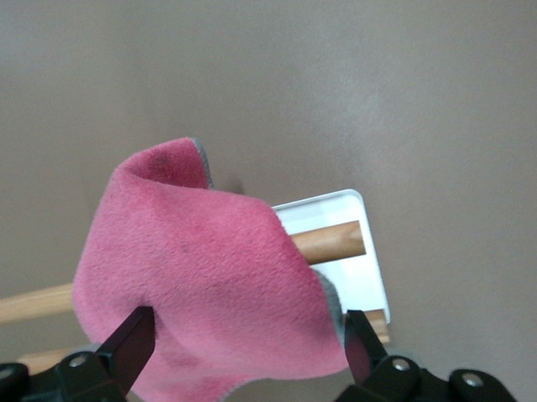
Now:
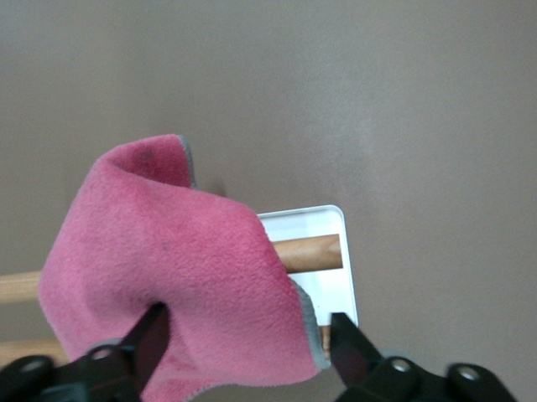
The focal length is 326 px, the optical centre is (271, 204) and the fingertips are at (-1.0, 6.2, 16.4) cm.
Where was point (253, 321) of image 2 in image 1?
[279, 316]
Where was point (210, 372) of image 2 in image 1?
[242, 368]
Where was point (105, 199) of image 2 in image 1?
[125, 207]
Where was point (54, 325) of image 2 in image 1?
[87, 332]
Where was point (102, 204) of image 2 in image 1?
[123, 212]
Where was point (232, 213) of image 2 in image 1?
[248, 209]
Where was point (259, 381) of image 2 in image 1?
[291, 374]
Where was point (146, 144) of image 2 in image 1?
[161, 150]
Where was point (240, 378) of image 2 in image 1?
[272, 372]
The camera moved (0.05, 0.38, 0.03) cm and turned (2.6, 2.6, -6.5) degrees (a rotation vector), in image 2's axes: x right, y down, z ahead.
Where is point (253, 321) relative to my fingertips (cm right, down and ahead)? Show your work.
In image 1: (279, 316)
Lens distortion: small, but the parallax is too slight for a reliable depth
Depth ≈ 13.2 cm
Right of the camera = (x − centre x) × depth / focal length = (253 − 271) × 13.2 / 326 = -0.7 cm
Down from the camera = (y − centre y) × depth / focal length = (321 − 204) × 13.2 / 326 = 4.7 cm
From the fingertips = (right, down, depth) − fingertips = (-0.7, 4.7, 13.2) − (-1.0, 6.2, 16.4) = (0.3, -1.5, -3.2) cm
If I closed now, would that point be between the fingertips? maybe
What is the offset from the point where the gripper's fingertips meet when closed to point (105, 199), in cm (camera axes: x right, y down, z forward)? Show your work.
In image 1: (125, 207)
Lens distortion: small
With the camera's turn undone = (125, 207) rotated by (-2.6, -2.6, 6.5) degrees = (107, 204)
Parallax in y = 204 − 199 = 5 px, too small to triangulate
Depth ≈ 14.9 cm
Right of the camera = (x − centre x) × depth / focal length = (105 − 271) × 14.9 / 326 = -7.6 cm
Down from the camera = (y − centre y) × depth / focal length = (199 − 204) × 14.9 / 326 = -0.2 cm
From the fingertips = (right, down, depth) − fingertips = (-7.6, -0.2, 14.9) − (-1.0, 6.2, 16.4) = (-6.6, -6.4, -1.5) cm
If I closed now, would that point be between the fingertips? no
